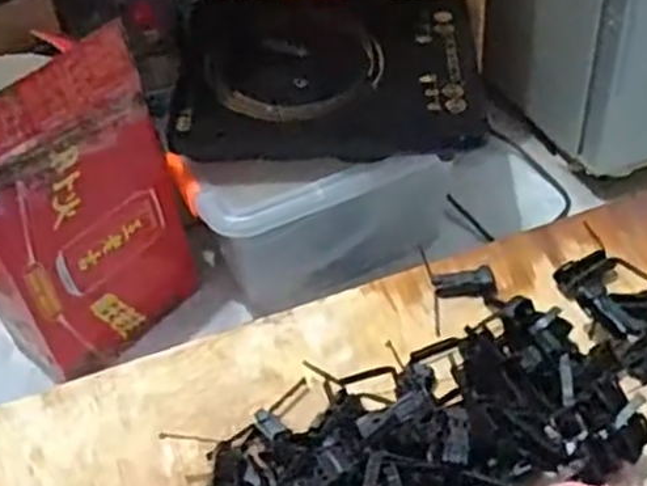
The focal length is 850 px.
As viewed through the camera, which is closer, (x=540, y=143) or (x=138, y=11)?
(x=138, y=11)

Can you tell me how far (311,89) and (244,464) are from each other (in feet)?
1.773

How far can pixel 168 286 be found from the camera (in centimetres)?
102.1

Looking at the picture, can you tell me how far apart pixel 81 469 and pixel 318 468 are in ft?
0.582

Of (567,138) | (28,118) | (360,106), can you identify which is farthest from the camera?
(567,138)

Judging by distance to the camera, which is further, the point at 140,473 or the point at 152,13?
the point at 152,13

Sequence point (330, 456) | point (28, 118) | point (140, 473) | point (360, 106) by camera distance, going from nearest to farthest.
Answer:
point (330, 456)
point (140, 473)
point (28, 118)
point (360, 106)

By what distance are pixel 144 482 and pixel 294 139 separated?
1.660ft

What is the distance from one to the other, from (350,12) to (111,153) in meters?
0.363

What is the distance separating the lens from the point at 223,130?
953mm

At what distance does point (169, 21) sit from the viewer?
107.2 cm

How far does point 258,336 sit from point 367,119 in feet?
1.338

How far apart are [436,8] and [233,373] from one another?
2.065 feet

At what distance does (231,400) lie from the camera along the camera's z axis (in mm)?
589

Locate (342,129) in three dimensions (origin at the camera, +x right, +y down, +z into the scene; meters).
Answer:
(0.022, -0.130, 0.971)

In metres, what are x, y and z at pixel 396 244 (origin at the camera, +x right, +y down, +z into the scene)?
(0.092, 0.002, 1.071)

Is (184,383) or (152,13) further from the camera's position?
(152,13)

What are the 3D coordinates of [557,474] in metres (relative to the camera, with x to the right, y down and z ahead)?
(0.140, 0.139, 0.499)

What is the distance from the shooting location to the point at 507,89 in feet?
3.874

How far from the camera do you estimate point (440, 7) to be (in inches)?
41.74

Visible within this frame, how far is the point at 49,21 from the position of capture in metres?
0.857

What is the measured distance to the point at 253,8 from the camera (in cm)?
104.9

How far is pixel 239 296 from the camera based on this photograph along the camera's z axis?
110.2 cm
